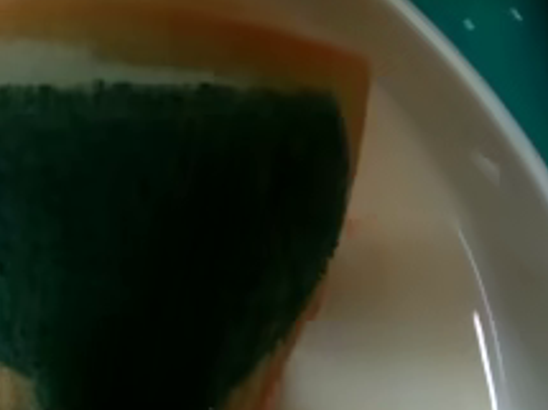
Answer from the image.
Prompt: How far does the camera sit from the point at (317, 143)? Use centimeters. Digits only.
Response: 8.0

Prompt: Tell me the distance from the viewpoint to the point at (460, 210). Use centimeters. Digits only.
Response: 11.1

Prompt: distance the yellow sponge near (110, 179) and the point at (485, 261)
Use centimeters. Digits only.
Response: 5.7

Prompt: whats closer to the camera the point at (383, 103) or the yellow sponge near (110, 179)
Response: yellow sponge near (110, 179)

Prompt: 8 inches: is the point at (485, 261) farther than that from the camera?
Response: No.

